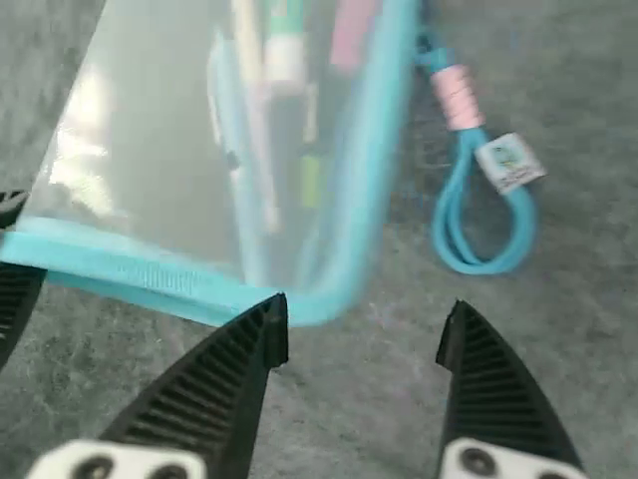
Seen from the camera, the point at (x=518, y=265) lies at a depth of 0.262 m.
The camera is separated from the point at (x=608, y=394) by 0.274 m.
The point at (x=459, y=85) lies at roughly 0.239 m from the camera.
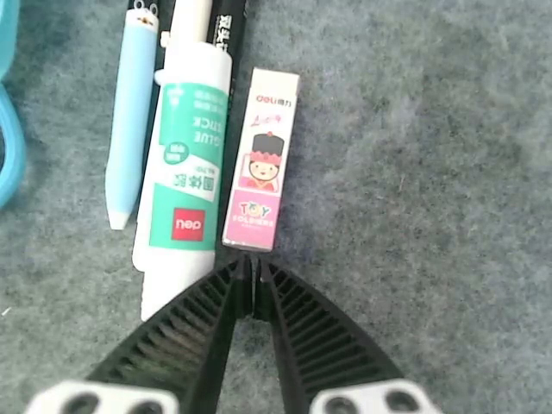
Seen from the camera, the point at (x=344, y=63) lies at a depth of 0.142 m.
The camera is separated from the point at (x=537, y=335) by 0.140 m.
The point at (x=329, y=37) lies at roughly 0.143 m from the camera.
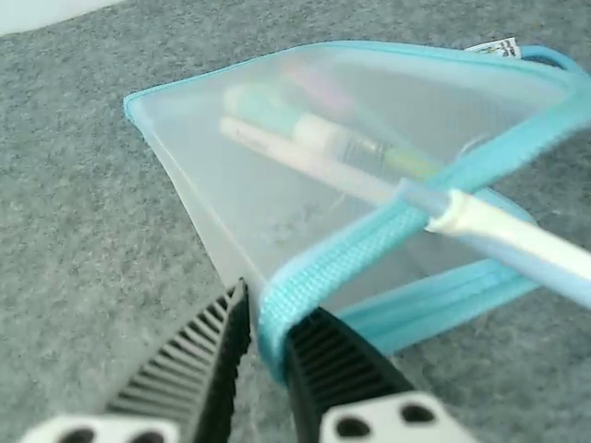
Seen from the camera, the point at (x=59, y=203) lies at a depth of 0.226 m.
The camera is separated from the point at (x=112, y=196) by 0.222 m.
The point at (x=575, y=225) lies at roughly 0.180 m from the camera.
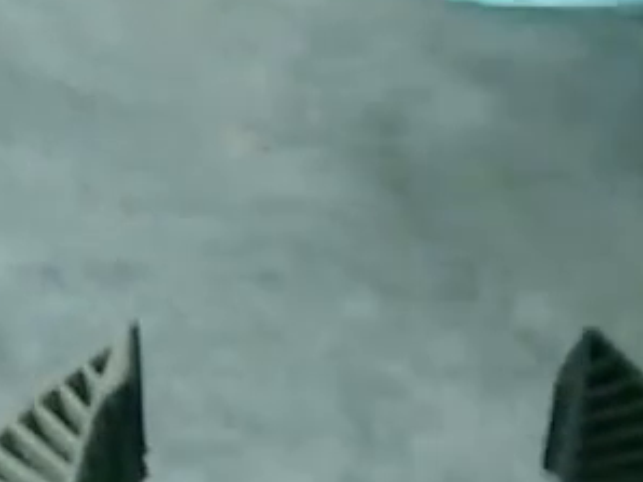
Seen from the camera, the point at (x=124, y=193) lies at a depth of 0.187 m.
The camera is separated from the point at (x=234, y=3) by 0.184 m.
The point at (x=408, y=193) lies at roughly 0.186 m from the camera.
